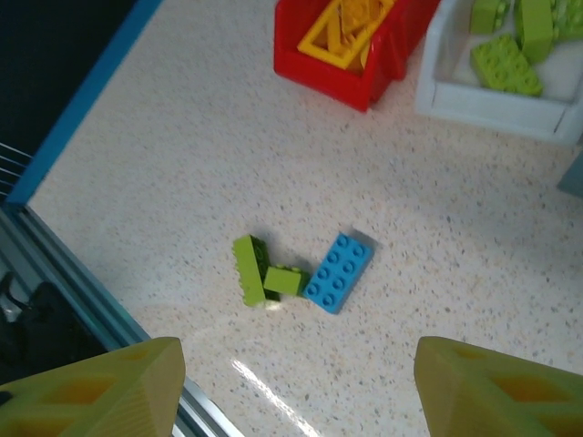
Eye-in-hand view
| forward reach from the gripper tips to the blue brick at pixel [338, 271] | 0.184 metres. |
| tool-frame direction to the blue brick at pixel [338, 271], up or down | Down. |
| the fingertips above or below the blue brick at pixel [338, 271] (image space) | Below. |
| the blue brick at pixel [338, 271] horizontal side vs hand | Right. |
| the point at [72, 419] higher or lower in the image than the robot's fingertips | Lower. |
